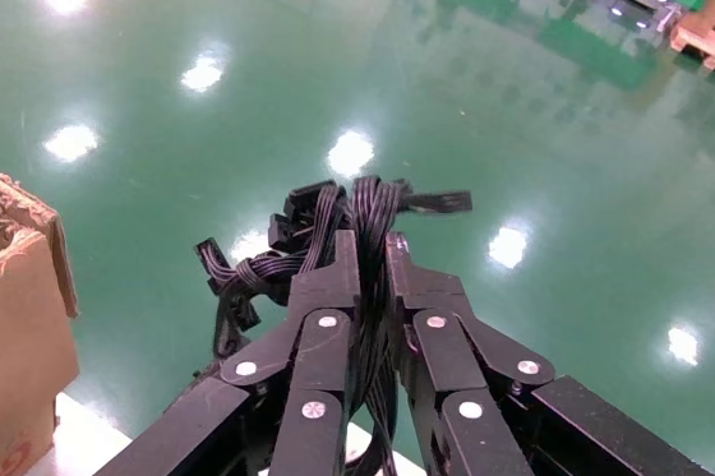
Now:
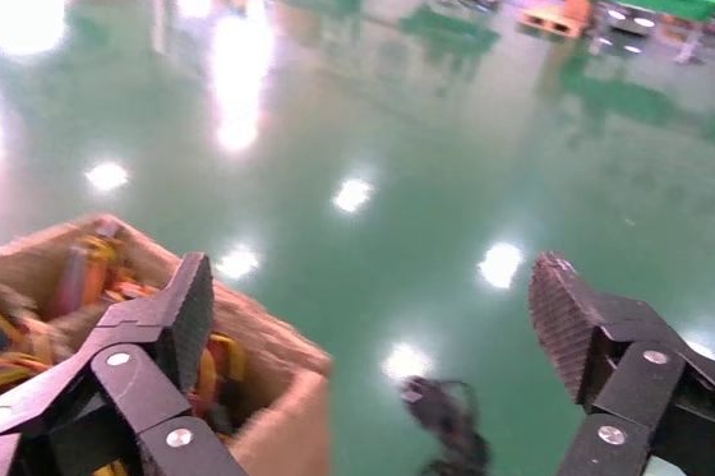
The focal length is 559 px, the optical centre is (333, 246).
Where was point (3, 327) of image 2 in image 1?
out of view
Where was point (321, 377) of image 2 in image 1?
[43, 235]
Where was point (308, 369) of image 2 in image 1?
[28, 227]
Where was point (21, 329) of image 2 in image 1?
out of view
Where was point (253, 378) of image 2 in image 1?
out of view
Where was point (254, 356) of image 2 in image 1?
out of view
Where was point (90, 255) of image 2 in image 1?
out of view
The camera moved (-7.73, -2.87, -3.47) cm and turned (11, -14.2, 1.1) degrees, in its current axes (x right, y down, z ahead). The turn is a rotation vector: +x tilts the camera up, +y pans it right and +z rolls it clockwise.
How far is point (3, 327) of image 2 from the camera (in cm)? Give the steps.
Same point in image 1: out of view, so can't triangulate
Depth by eye ≈ 38.2 cm
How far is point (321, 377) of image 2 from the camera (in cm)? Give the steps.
Same point in image 1: (43, 235)
Lens distortion: small
Without the rotation = (43, 235) rotated by (-11, 14.2, -1.1) degrees = (200, 344)
Disparity in x = 200 − 321 = -121 px
Pixels from centre = 200 − 333 = -133 px
Depth = (focal length × move right − pixels from centre × move ahead) / disparity = (559 × (-7.73) − (-133) × (-3.47)) / (-121) = (-4321.07 − 461.51) / (-121) = -4782.58 / (-121) = 39.5 cm
